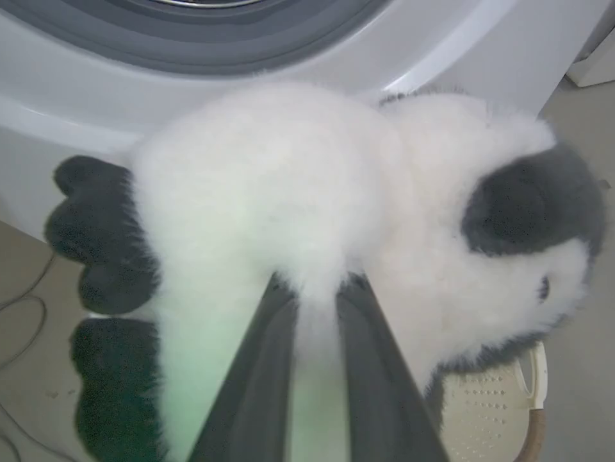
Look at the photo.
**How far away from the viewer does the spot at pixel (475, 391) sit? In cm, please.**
36.0 centimeters.

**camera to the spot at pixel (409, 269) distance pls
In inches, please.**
Around 4.0 inches.

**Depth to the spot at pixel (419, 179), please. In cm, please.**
The camera is 10.6 centimeters from the spot at pixel (419, 179).

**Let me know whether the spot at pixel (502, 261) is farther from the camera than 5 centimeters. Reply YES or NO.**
YES

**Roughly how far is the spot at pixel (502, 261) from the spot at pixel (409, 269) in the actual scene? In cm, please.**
Around 3.5 centimeters.

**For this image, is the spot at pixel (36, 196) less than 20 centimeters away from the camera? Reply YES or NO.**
NO

